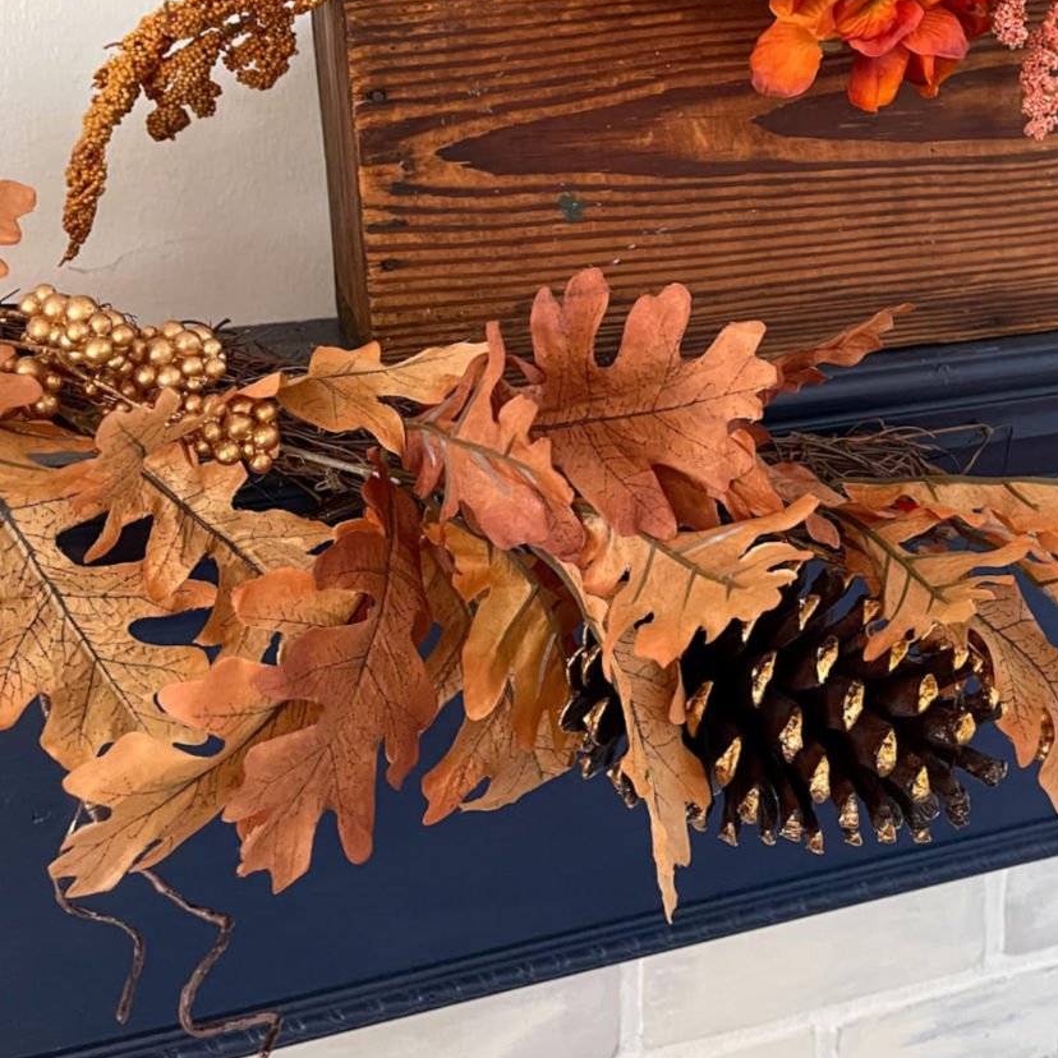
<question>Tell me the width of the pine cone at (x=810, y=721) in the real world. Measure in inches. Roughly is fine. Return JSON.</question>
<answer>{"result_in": 4}</answer>
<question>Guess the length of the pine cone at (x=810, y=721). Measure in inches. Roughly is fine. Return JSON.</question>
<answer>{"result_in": 6}</answer>
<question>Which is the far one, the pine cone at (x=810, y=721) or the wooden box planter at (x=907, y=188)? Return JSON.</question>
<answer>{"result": "wooden box planter"}</answer>
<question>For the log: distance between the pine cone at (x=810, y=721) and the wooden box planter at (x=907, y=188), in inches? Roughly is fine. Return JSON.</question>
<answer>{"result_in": 11}</answer>
